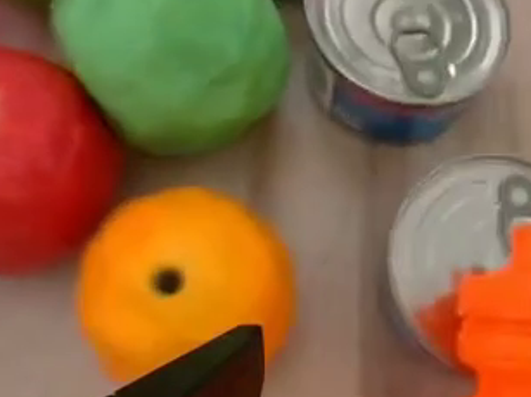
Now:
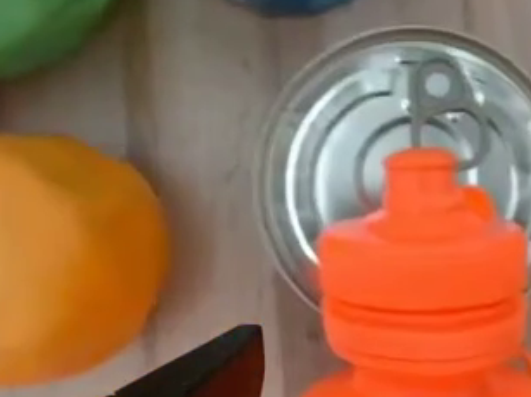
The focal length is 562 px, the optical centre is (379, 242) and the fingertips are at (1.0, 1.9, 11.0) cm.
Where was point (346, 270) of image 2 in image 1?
[495, 295]
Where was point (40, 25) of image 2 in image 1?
[238, 118]
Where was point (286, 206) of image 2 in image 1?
[408, 268]
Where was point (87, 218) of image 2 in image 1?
[274, 257]
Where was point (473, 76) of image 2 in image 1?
out of view
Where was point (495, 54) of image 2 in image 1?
out of view
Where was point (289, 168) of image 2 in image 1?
[411, 241]
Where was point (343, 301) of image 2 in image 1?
[484, 318]
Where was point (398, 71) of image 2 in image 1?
[491, 183]
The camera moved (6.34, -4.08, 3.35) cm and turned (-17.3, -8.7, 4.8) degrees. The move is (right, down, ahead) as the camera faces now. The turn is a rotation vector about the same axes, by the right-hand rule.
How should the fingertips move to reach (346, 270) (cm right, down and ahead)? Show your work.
In image 1: (495, 295)
Lens distortion: small
With the camera's turn undone = (495, 295) rotated by (17.3, 8.7, -4.8) degrees = (589, 107)
Shift in x = 589 − 346 = 243 px
Pixels from centre = 589 − 379 = 210 px
Depth = (focal length × move right − pixels from centre × move ahead) ÷ shift = (562 × 6.34 − 210 × 3.35) ÷ 243 = (3563.08 − 703.5) ÷ 243 = 2859.58 ÷ 243 = 11.8 cm
Right of the camera = (x − centre x) × depth ÷ focal length = (346 − 379) × 11.8 ÷ 562 = -0.7 cm
Down from the camera = (y − centre y) × depth ÷ focal length = (270 − 242) × 11.8 ÷ 562 = 0.6 cm
Offset = (right, down, depth) − fingertips = (-0.7, 0.6, 11.8) − (1.0, 1.9, 11.0) = (-1.7, -1.3, 0.8) cm
Would the fingertips close on that exact spot? maybe
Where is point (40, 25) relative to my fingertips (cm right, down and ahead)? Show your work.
In image 1: (238, 118)
Lens distortion: small
With the camera's turn undone = (238, 118) rotated by (17.3, 8.7, -4.8) degrees = (297, -62)
Shift in x = 297 − 40 = 257 px
Pixels from centre = 297 − 379 = -82 px
Depth = (focal length × move right − pixels from centre × move ahead) ÷ shift = (562 × 6.34 − (-82) × 3.35) ÷ 257 = (3563.08 − (-274.7)) ÷ 257 = 3837.78 ÷ 257 = 14.9 cm
Right of the camera ≈ -9.1 cm
Down from the camera ≈ -5.9 cm
Offset = (right, down, depth) − fingertips = (-9.1, -5.9, 14.9) − (1.0, 1.9, 11.0) = (-10.1, -7.8, 3.9) cm
Would the fingertips close on that exact spot? no
